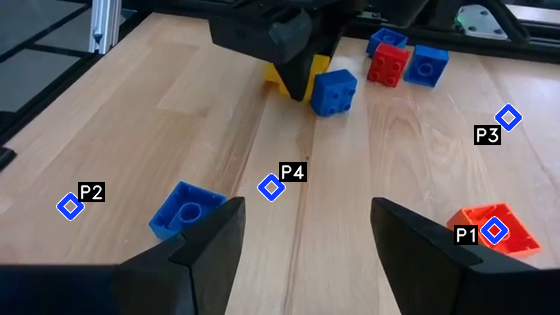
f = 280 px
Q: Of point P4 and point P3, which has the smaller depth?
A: point P4
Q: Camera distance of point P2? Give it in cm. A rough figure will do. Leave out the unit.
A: 18
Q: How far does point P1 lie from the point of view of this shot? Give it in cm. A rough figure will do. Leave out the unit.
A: 17
